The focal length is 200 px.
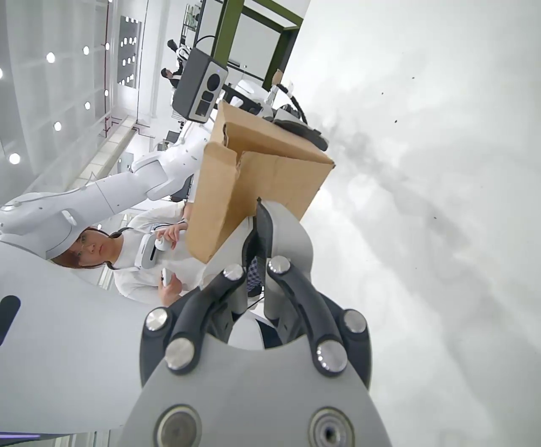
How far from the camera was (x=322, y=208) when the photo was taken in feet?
1.179

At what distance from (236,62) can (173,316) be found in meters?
1.691

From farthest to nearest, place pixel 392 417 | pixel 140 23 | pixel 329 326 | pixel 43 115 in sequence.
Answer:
pixel 140 23
pixel 43 115
pixel 392 417
pixel 329 326

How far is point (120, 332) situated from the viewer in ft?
1.037

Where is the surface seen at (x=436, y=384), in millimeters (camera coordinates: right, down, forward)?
(170, 166, 167)

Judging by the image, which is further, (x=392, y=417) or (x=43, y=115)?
(x=43, y=115)

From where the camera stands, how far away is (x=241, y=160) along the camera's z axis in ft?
0.375

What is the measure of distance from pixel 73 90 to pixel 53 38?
107.5 centimetres

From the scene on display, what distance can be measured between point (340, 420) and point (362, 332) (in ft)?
0.086

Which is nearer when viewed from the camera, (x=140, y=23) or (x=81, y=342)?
(x=81, y=342)

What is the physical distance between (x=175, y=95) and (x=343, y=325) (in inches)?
10.02

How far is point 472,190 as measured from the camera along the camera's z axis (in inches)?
6.51

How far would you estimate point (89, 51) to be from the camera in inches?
175.91

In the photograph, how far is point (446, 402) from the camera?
0.156 metres

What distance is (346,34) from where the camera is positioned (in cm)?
33.7

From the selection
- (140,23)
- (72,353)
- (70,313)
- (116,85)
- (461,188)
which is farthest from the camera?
(116,85)

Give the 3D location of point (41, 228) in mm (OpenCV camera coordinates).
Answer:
(-447, 34, 383)

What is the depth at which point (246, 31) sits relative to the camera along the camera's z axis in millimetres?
1025

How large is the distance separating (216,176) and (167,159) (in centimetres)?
38.4

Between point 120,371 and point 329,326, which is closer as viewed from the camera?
point 329,326

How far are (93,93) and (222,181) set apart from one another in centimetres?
710.8

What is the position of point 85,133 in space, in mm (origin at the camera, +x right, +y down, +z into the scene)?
(-4459, -1988, 4908)

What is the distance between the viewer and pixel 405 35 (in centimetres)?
23.4
